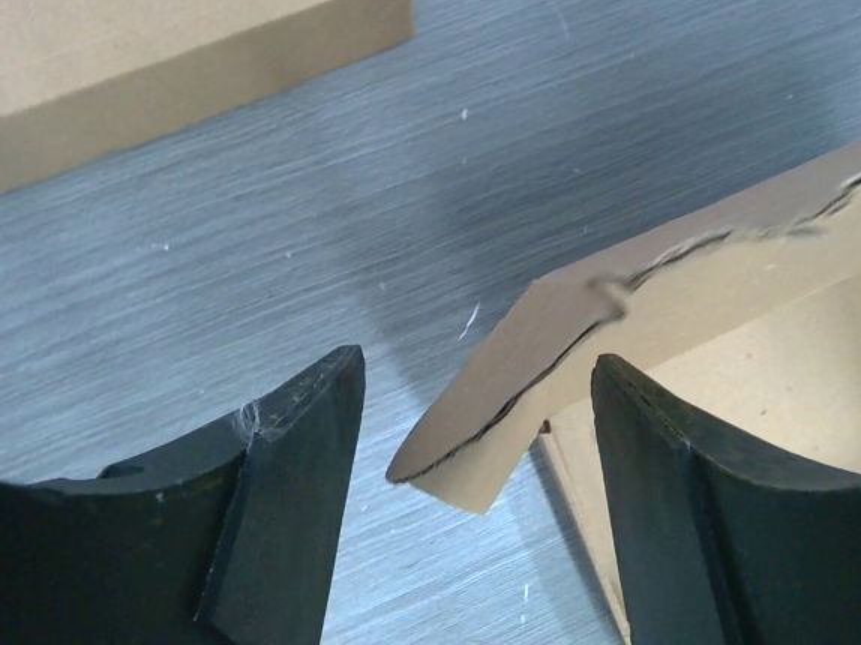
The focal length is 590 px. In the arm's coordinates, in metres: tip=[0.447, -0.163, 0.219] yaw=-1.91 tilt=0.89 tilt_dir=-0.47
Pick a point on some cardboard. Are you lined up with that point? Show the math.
Cardboard: pixel (144, 30)
Going straight down, the gripper lands at: (420, 313)
Offset right in the image ≈ -0.130 m
Offset up in the image ≈ 0.130 m
Image right, in the arm's axes = (cos(yaw), sin(yaw)) = (cos(-1.91), sin(-1.91)) = (-0.333, -0.943)
Image up, in the arm's axes = (-sin(yaw), cos(yaw)) = (0.943, -0.333)
Move = offset right × image right + offset up × image up = -0.130 × (-0.333, -0.943) + 0.130 × (0.943, -0.333) = (0.166, 0.079) m
Target = tip + move = (0.447, -0.163) + (0.166, 0.079) = (0.613, -0.084) m
Distance to move = √(0.166² + 0.079²) = 0.184 m
Lined up (within 0.02 m)? 0.184 ≥ 0.02, so no
